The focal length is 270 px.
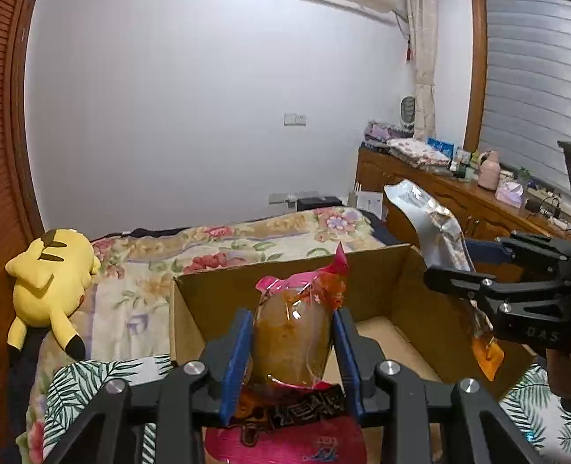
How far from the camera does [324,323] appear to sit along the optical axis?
0.365ft

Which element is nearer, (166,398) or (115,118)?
(166,398)

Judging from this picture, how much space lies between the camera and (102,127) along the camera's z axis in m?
1.367

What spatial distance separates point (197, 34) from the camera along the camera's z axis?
133.4 centimetres

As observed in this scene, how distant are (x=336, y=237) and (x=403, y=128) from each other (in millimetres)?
1372

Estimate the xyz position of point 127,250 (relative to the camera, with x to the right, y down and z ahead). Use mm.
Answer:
(-635, 65, 956)

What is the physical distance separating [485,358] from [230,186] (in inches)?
75.11

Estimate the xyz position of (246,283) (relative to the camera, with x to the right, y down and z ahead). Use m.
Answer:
(-0.042, 0.055, 0.286)

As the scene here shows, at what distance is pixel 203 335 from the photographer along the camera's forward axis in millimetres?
293

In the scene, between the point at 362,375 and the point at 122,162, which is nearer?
the point at 362,375

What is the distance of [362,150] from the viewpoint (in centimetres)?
211.8

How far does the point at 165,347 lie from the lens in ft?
2.004

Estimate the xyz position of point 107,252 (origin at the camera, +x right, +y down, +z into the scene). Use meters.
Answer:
(-0.706, 0.072, 0.906)

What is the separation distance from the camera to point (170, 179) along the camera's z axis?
5.654 feet

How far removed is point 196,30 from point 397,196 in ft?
5.966

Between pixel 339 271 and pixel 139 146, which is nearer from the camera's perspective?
pixel 339 271

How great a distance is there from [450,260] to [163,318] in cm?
75.8

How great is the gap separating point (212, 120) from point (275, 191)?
0.718 metres

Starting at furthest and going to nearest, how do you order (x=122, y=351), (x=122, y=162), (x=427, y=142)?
(x=427, y=142)
(x=122, y=162)
(x=122, y=351)

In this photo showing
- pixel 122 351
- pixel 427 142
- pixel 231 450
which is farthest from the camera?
pixel 427 142

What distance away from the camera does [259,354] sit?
0.105 m

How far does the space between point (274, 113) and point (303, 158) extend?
1.390ft

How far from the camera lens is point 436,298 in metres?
0.302
